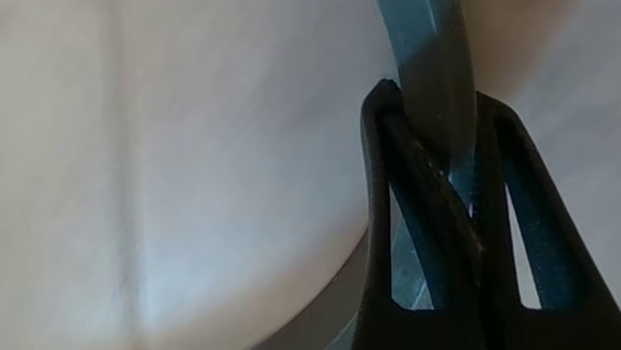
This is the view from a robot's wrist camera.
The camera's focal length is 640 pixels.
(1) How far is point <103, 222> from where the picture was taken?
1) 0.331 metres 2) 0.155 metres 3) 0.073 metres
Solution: 2) 0.155 metres
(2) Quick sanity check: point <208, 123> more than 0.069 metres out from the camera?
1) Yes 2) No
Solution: 1) Yes
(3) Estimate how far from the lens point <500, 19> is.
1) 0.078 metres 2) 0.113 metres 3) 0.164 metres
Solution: 2) 0.113 metres
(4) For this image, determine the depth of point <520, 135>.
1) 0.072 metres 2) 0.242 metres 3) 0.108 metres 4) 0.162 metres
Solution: 3) 0.108 metres
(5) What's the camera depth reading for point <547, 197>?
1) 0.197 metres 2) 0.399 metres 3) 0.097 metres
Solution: 3) 0.097 metres
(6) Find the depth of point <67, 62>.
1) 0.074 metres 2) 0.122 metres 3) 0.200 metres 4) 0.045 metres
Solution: 2) 0.122 metres
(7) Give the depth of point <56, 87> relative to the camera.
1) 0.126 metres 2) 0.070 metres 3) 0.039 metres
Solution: 1) 0.126 metres
